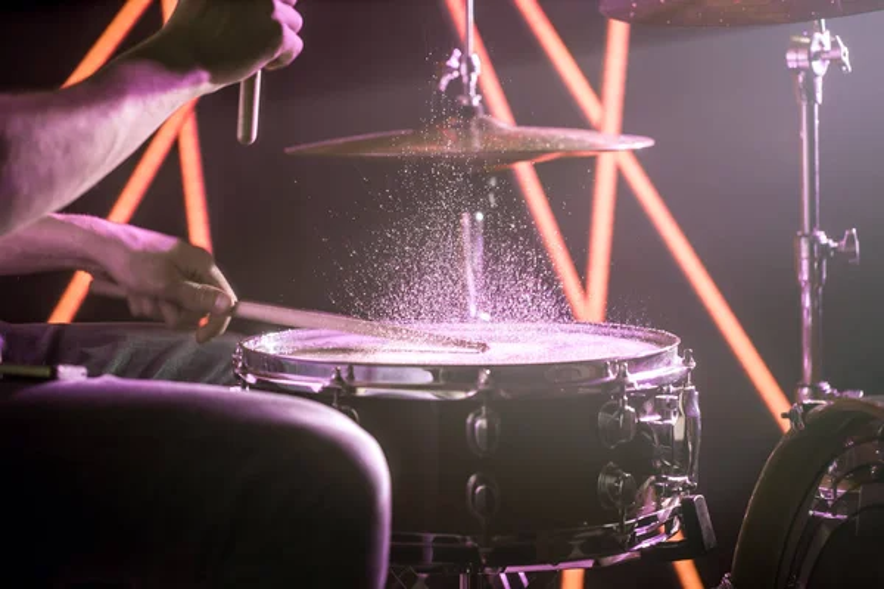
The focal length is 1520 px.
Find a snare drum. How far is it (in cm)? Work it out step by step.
Position in the image: (509, 435)
Edge pixels: (243, 382), (694, 470)
Size in the image = sqrt((694 - 243)^2 + (470 - 382)^2) = 460 px
Physical size: about 36.8 cm
Distance = focal length * physical size / size in the image = 1520 * 36.8 / 460 = 121.6 cm
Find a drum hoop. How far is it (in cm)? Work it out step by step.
Position in the image: (464, 376)
Edge pixels: (239, 371), (685, 367)
Size in the image = sqrt((685 - 239)^2 + (371 - 367)^2) = 446 px
Physical size: about 36.0 cm
Distance = focal length * physical size / size in the image = 1520 * 36.0 / 446 = 122.7 cm
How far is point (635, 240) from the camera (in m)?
1.81
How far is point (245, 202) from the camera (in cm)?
185.4
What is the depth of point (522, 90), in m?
1.82
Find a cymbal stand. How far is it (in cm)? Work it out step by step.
Position in the image: (809, 234)
Edge pixels: (794, 420), (815, 22)
Size in the image = sqrt((815 - 794)^2 + (420 - 22)^2) = 399 px
Physical size: about 41.6 cm
Distance = focal length * physical size / size in the image = 1520 * 41.6 / 399 = 158.5 cm
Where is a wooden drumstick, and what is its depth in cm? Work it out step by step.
Position in the image: (321, 321)
Edge pixels: (92, 286), (486, 348)
Size in the image = sqrt((486 - 92)^2 + (348 - 286)^2) = 399 px
Physical size: about 32.9 cm
Distance = focal length * physical size / size in the image = 1520 * 32.9 / 399 = 125.3 cm
